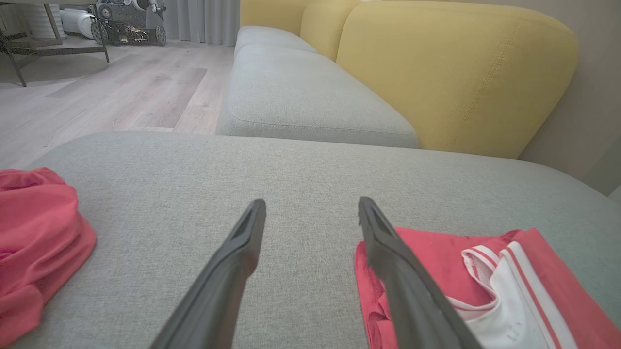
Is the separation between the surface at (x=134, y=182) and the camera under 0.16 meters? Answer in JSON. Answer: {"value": false}
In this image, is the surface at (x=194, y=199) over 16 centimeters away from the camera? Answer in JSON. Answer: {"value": true}
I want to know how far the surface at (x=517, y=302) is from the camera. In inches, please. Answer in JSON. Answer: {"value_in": 6}
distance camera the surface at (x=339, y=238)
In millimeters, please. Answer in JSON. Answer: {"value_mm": 240}
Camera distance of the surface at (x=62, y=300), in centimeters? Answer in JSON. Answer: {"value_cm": 16}
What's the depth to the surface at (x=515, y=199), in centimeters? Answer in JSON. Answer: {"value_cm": 36}
